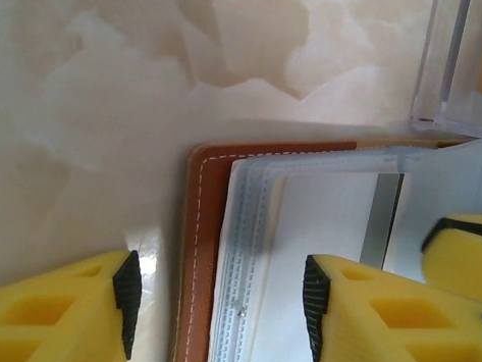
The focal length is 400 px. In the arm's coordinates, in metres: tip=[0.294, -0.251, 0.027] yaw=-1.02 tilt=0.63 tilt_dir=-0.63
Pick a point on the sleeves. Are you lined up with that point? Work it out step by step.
Sleeves: at (252, 225)
Spot straight below the gripper: (204, 256)
Error right in the picture ≈ 0.013 m
Error up in the picture ≈ 0.006 m
Picture right, in the arm's axes = (cos(yaw), sin(yaw)) = (cos(-1.02), sin(-1.02)) = (0.523, -0.852)
Picture up, in the arm's axes = (-sin(yaw), cos(yaw)) = (0.852, 0.523)
Move = error right × picture right + error up × picture up = 0.013 × (0.523, -0.852) + 0.006 × (0.852, 0.523) = (0.012, -0.008) m
Target = tip + move = (0.294, -0.251) + (0.012, -0.008) = (0.306, -0.259) m
Length of the move = √(0.012² + (-0.008)²) = 0.014 m
Lined up (within 0.02 m)? 0.014 < 0.02, so yes
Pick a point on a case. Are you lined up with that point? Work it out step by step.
Case: at (471, 11)
Spot straight below the gripper: (204, 256)
Error right in the picture ≈ 0.117 m
Error up in the picture ≈ 0.063 m
Picture right, in the arm's axes = (cos(yaw), sin(yaw)) = (cos(-1.02), sin(-1.02)) = (0.523, -0.852)
Picture up, in the arm's axes = (-sin(yaw), cos(yaw)) = (0.852, 0.523)
Move = error right × picture right + error up × picture up = 0.117 × (0.523, -0.852) + 0.063 × (0.852, 0.523) = (0.115, -0.067) m
Target = tip + move = (0.294, -0.251) + (0.115, -0.067) = (0.409, -0.318) m
Length of the move = √(0.115² + (-0.067)²) = 0.133 m
Lined up (within 0.02 m)? 0.133 ≥ 0.02, so no
